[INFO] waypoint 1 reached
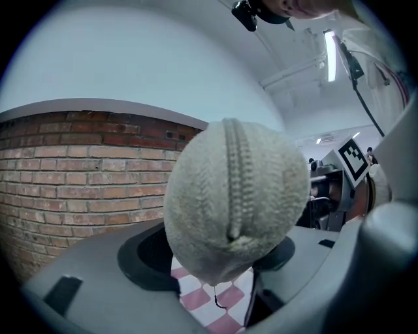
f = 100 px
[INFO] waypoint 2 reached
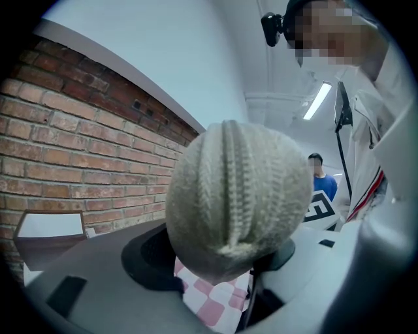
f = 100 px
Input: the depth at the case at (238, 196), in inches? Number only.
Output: 2.0
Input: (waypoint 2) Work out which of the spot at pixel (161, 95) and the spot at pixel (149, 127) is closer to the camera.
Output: spot at pixel (161, 95)
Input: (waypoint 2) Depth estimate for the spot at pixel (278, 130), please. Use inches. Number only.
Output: 107.6
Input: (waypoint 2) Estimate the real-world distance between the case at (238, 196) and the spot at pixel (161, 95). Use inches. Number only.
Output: 19.9
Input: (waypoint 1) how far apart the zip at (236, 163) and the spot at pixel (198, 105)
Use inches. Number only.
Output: 20.9
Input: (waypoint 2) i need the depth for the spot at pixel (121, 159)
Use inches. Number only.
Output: 13.8
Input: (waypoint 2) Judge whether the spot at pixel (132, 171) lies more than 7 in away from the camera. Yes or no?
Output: yes
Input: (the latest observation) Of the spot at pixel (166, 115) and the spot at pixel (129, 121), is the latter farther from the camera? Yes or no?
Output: no
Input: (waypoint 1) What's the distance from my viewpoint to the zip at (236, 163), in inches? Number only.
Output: 2.2
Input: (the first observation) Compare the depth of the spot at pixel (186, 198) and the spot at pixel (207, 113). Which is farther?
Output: spot at pixel (207, 113)
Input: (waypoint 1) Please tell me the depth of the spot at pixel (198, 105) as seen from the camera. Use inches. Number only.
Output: 18.3
